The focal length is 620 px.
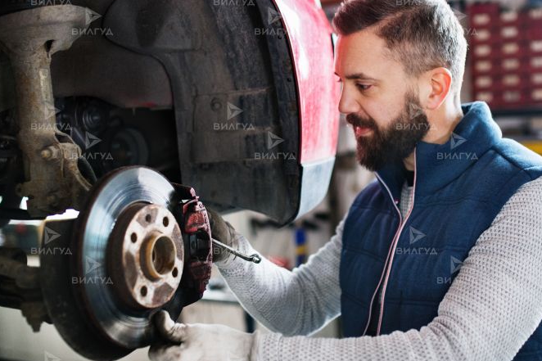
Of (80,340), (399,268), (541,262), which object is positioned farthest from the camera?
(399,268)

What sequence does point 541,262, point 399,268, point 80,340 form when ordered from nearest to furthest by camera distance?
point 80,340 < point 541,262 < point 399,268

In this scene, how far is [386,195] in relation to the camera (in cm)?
123

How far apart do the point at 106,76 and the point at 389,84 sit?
1.67 feet

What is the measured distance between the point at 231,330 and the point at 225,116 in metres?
0.43

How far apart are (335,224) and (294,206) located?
6.29ft

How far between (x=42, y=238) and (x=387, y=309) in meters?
0.58

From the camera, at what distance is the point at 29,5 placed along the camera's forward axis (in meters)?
0.82

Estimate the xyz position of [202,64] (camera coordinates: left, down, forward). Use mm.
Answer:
(123, -209, 1110)

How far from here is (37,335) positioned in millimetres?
2997

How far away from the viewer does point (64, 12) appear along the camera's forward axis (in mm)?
832

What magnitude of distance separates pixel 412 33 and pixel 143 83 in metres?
0.50

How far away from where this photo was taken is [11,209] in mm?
1040

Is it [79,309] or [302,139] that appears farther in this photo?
[302,139]

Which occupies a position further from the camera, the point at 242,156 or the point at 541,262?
the point at 242,156

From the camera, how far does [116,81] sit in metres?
1.13

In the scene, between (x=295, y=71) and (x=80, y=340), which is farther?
(x=295, y=71)

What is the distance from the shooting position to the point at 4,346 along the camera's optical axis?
3.15m

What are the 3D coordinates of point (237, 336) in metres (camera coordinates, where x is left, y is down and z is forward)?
(0.04, 0.20, 0.82)

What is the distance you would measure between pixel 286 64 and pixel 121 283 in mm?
482

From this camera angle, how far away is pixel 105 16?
3.47ft

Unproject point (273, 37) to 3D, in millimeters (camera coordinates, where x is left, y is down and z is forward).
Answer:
(-3, -237, 1012)

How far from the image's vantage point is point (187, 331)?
82 cm
